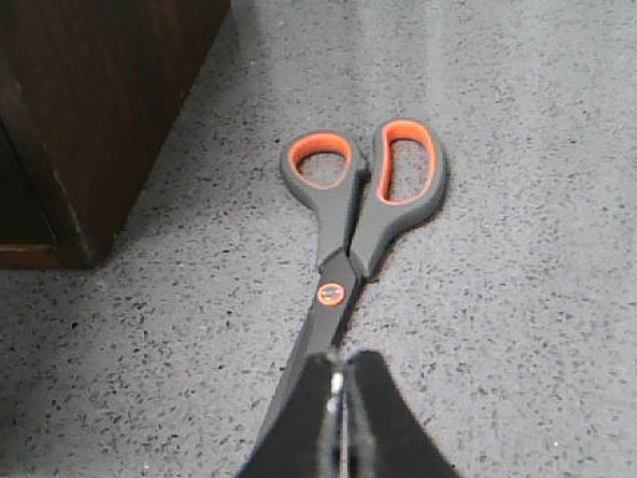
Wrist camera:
Note to self: check how much farther the spot at (371, 37) is from the camera than the spot at (364, 172). Measure in cm. -> By about 11.2 cm.
Note to self: check how much farther the spot at (277, 193) is from the camera than the spot at (534, 252). Measure in cm. -> By about 4.9 cm.
Note to self: check how much farther the spot at (34, 249) is from the camera than the spot at (230, 437). Measure in cm. -> By about 6.3 cm.
the depth at the spot at (308, 83)? Measure in cm. -> Maybe 42.1 cm.
Estimate how far the spot at (34, 249) lies from the spot at (308, 83) in the physical scene. Measure in cm. -> Just about 18.2 cm.
If you stretched a string from the spot at (534, 252) straight to the spot at (364, 172), how long would it be? Measure in cm. -> That's roughly 8.8 cm.
Quick check: how far is the spot at (371, 37) from the spot at (230, 437)? Measure in cm. -> 28.5 cm or so.
